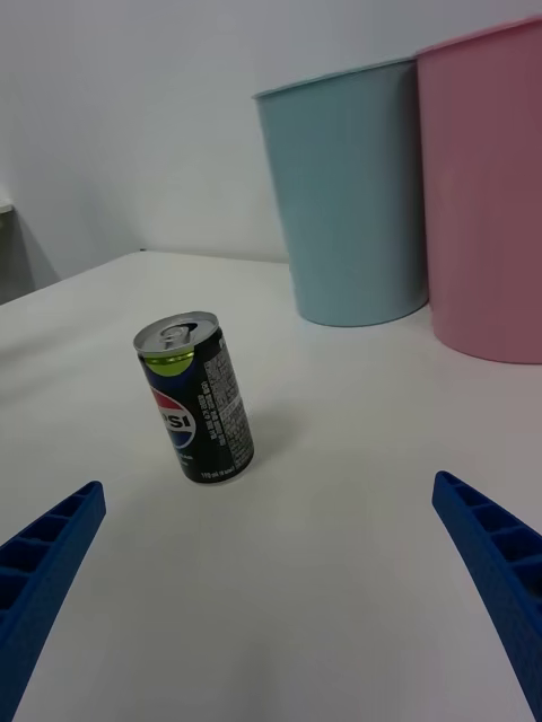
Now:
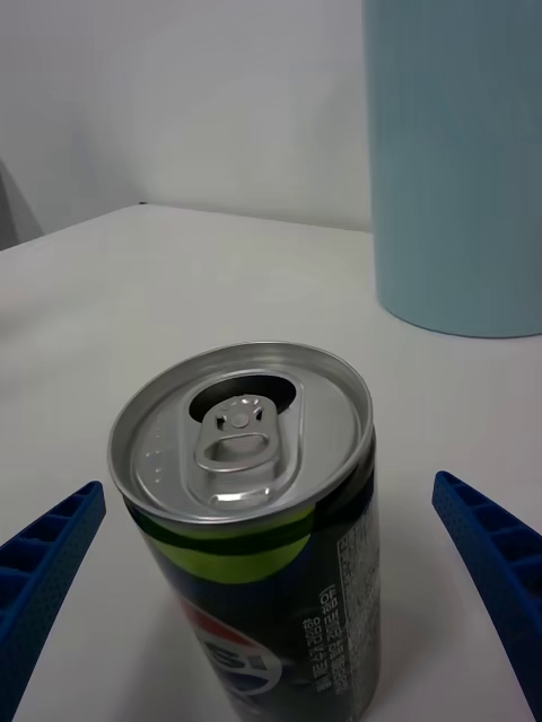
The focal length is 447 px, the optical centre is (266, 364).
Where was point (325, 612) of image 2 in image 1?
[205, 393]
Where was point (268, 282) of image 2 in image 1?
[229, 302]
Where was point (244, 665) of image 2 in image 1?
[182, 424]
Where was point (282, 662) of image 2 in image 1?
[195, 420]
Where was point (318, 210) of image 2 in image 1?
[271, 251]
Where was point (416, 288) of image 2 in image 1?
[310, 299]
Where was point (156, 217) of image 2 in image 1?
[153, 260]
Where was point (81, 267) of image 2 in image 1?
[99, 300]
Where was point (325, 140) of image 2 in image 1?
[270, 203]
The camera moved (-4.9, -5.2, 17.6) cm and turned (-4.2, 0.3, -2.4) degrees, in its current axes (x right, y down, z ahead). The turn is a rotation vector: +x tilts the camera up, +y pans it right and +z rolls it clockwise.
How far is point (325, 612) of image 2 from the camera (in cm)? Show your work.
In image 1: (205, 393)
Lens distortion: small
Corrected for the turn = (205, 393) rotated by (4.2, -0.3, 2.4) degrees = (202, 358)
Disparity in y = 358 − 612 = -254 px
Pixels from centre = 358 − 364 = -6 px
Depth = (focal length × move down − pixels from centre × move ahead) ÷ disparity = (447 × (-5.2) − (-6) × 17.6) ÷ (-254) = (-2324.4 − (-105.6)) ÷ (-254) = -2218.8 ÷ (-254) = 8.7 cm
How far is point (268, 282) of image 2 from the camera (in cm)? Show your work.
In image 1: (229, 302)
Lens distortion: small
Corrected for the turn = (229, 302) rotated by (4.2, -0.3, 2.4) degrees = (229, 267)
Disparity in x = 229 − 268 = -39 px
Pixels from centre = 229 − 266 = -37 px
Depth = (focal length × move right − pixels from centre × move ahead) ÷ disparity = (447 × (-4.9) − (-37) × 17.6) ÷ (-39) = (-2190.3 − (-651.2)) ÷ (-39) = -1539.1 ÷ (-39) = 39.5 cm
